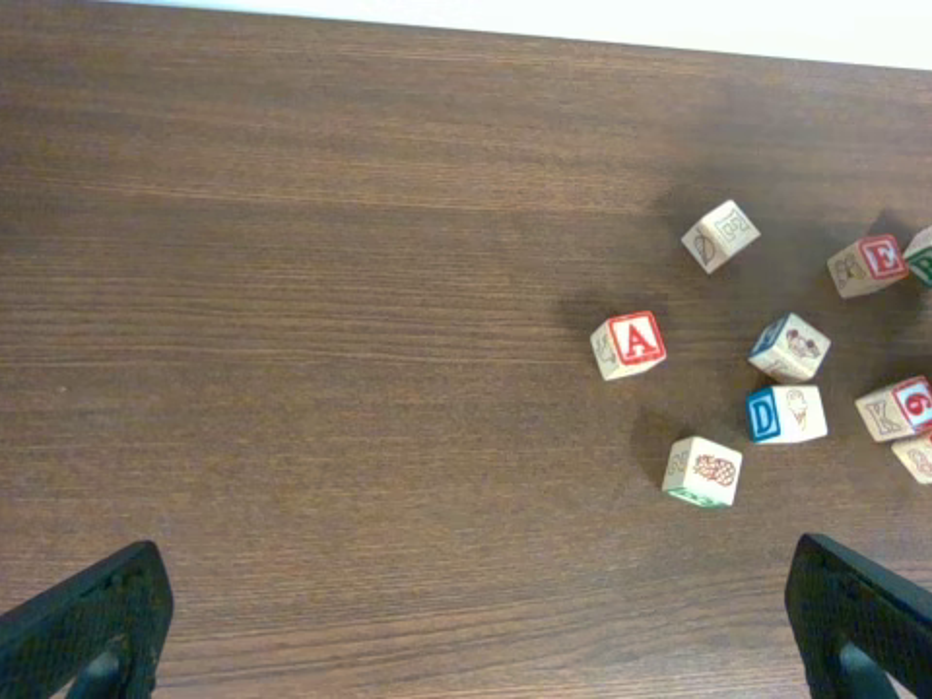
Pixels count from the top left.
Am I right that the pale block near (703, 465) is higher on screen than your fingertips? yes
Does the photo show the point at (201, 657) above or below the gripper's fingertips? below
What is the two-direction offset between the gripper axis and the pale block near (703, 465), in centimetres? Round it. right by 12 / down by 14
